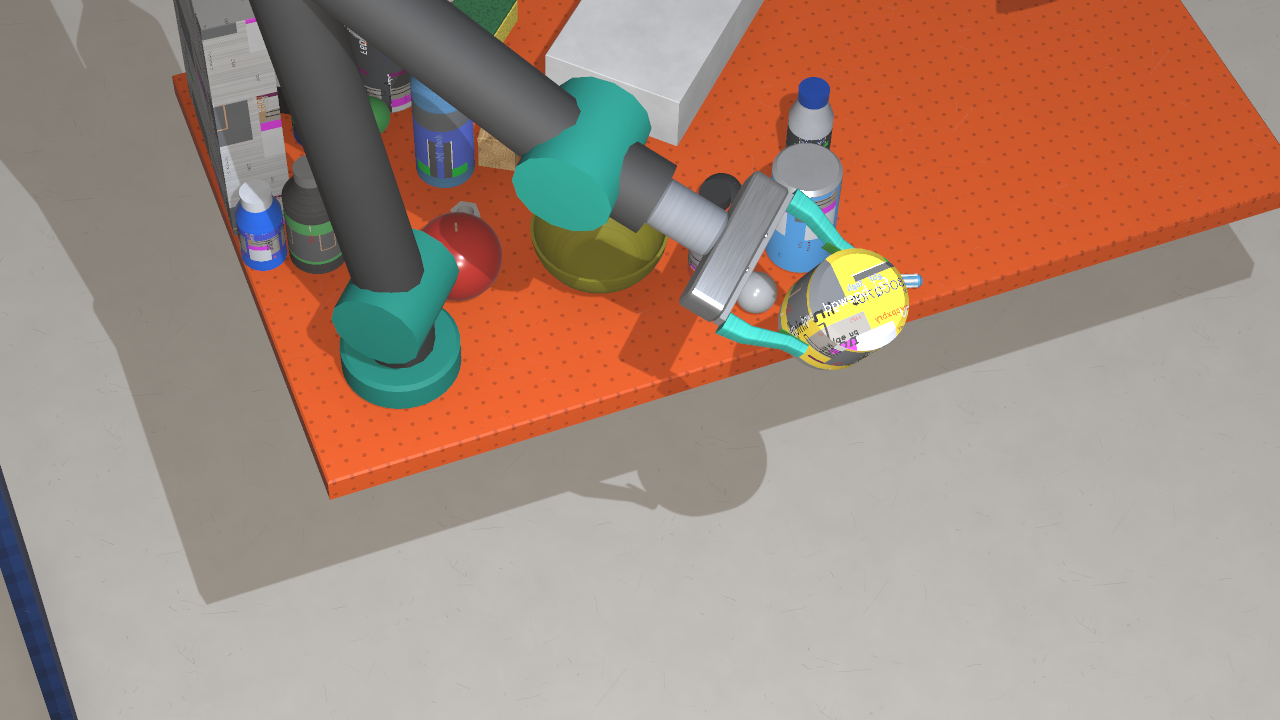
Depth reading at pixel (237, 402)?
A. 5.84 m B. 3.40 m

B

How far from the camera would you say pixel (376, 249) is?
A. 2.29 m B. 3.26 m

A

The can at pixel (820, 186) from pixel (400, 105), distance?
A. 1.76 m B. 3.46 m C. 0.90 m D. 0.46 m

D

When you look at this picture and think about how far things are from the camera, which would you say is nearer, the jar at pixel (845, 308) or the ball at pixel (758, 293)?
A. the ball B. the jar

B

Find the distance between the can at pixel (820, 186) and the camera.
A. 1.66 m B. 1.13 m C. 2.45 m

C

